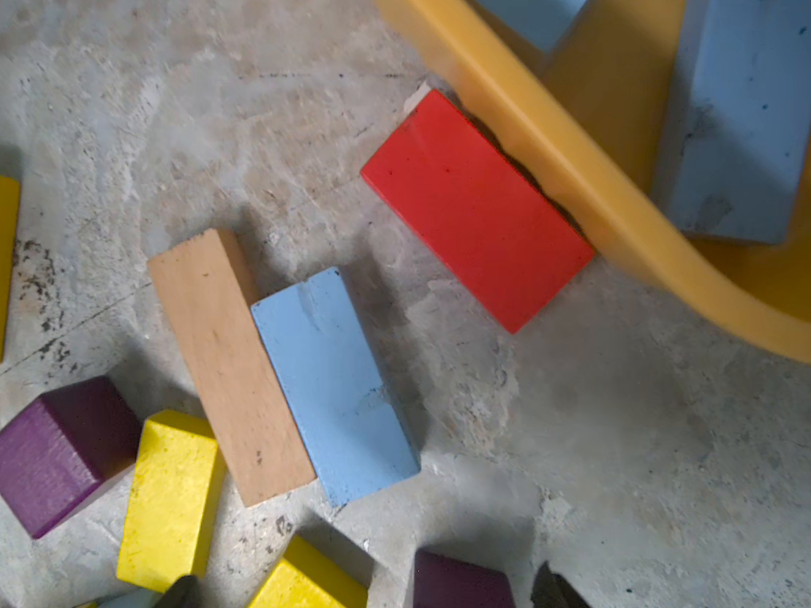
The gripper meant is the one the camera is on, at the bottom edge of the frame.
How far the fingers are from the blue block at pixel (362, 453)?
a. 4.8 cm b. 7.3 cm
a.
